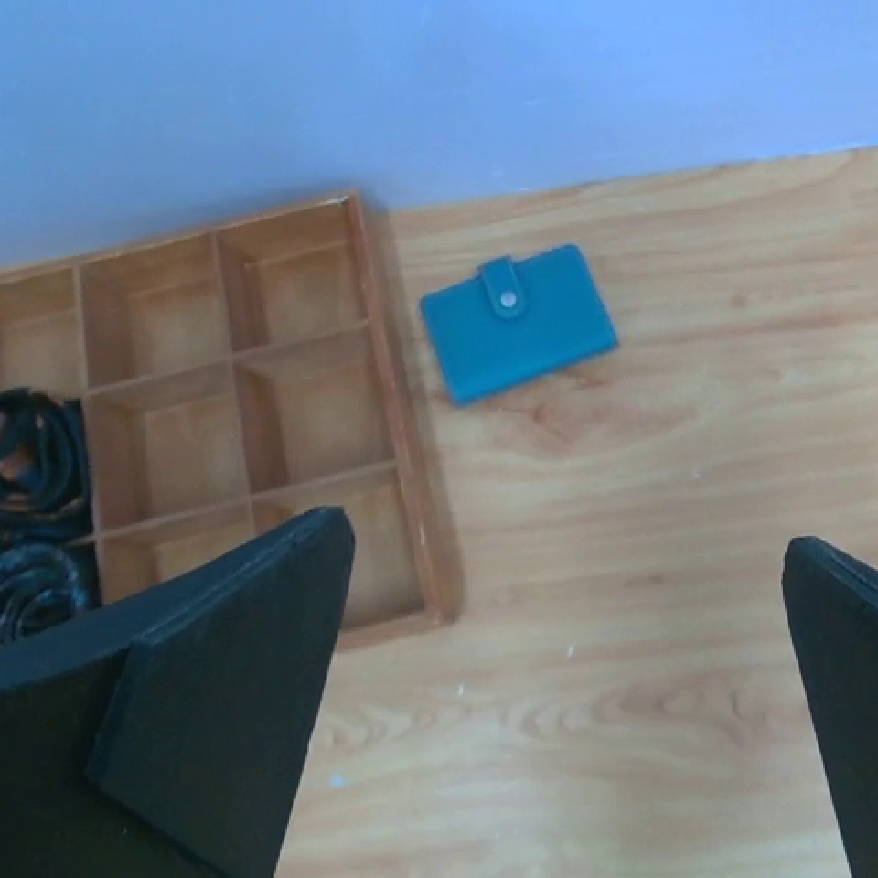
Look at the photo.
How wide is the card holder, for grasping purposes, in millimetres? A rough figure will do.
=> Around 104 mm.
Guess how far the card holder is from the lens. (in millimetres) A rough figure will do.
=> Around 476 mm.
